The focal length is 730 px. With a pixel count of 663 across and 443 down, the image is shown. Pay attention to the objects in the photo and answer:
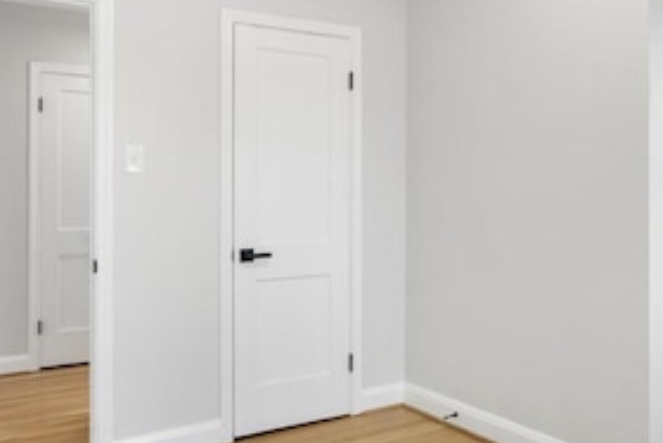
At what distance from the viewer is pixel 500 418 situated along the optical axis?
3.50 meters

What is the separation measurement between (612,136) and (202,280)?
6.85 ft

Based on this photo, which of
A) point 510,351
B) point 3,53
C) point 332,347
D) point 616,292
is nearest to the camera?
point 616,292

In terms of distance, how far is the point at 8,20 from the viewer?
217 inches

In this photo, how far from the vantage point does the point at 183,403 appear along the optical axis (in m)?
3.74

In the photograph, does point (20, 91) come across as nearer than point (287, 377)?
No

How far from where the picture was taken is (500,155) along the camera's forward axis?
346 centimetres

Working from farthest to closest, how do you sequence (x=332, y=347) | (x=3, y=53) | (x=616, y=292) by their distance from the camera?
(x=3, y=53)
(x=332, y=347)
(x=616, y=292)

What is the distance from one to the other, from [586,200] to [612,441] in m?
1.01

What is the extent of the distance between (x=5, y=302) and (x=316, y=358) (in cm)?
256

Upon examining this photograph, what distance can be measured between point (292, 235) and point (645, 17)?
213 centimetres

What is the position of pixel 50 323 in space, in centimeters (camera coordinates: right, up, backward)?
(-188, -70, -564)

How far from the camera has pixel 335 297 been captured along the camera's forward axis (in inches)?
163

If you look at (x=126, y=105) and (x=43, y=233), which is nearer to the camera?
(x=126, y=105)

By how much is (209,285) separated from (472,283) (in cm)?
130

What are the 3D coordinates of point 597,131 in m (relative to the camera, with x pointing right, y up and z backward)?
(1.11, 0.38, -2.89)

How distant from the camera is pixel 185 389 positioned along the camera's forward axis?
3.74m

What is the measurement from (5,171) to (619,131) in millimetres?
4316

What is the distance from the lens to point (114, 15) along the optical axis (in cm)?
355

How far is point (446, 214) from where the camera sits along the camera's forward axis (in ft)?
12.9

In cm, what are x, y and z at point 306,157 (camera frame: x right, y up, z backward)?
(-11, 35, -403)

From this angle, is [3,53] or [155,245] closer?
[155,245]

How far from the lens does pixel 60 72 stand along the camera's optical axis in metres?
5.66
